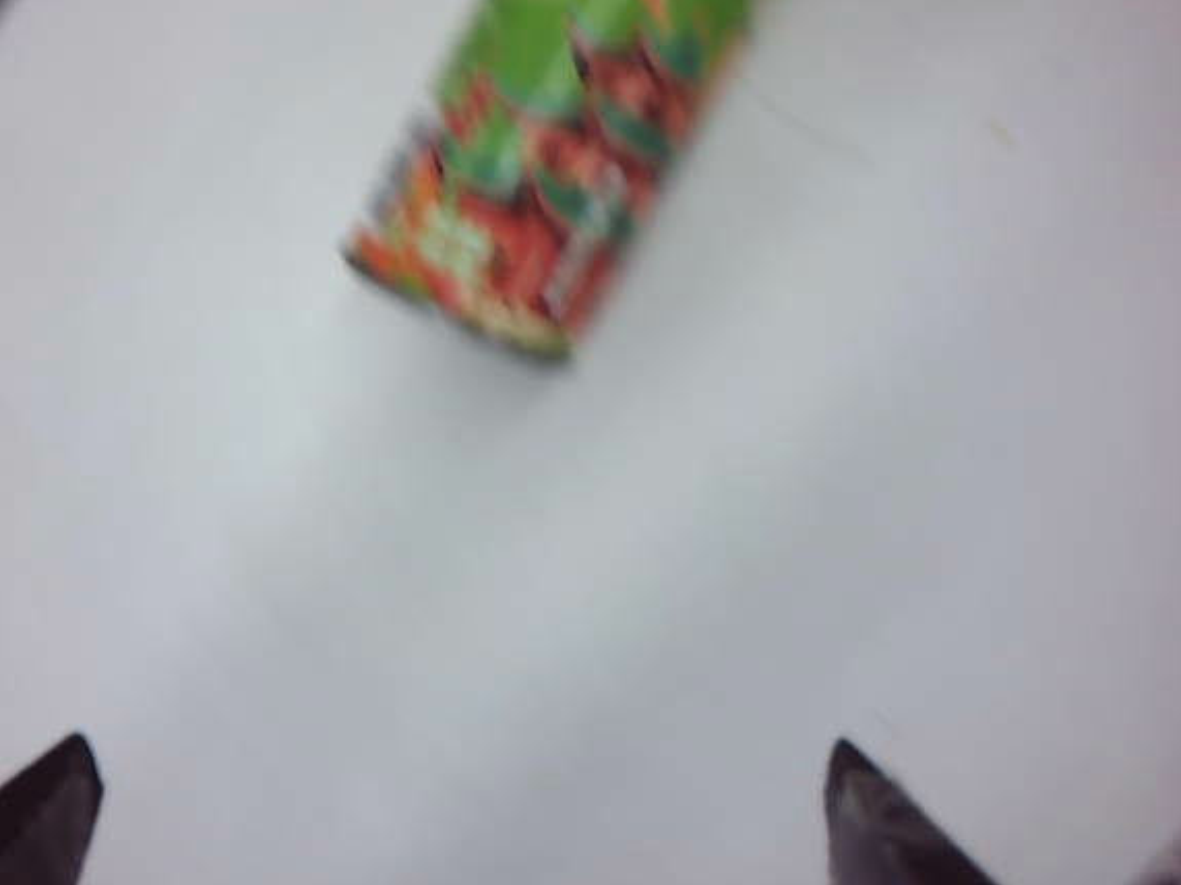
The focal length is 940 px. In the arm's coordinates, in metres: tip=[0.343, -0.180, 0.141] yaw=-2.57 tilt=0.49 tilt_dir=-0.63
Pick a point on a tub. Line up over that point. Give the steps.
Tub: pixel (567, 127)
Going straight down, the gripper lands at: (631, 498)
Error right in the picture ≈ -0.010 m
Error up in the picture ≈ 0.092 m
Picture right, in the arm's axes = (cos(yaw), sin(yaw)) = (cos(-2.57), sin(-2.57)) = (-0.841, -0.541)
Picture up, in the arm's axes = (-sin(yaw), cos(yaw)) = (0.541, -0.841)
Move = error right × picture right + error up × picture up = -0.010 × (-0.841, -0.541) + 0.092 × (0.541, -0.841) = (0.058, -0.072) m
New position = tip + move = (0.343, -0.180) + (0.058, -0.072) = (0.401, -0.252) m
Length of the move = √(0.058² + (-0.072)²) = 0.092 m
Already lined up (within 0.02 m)? 0.092 ≥ 0.02, so no
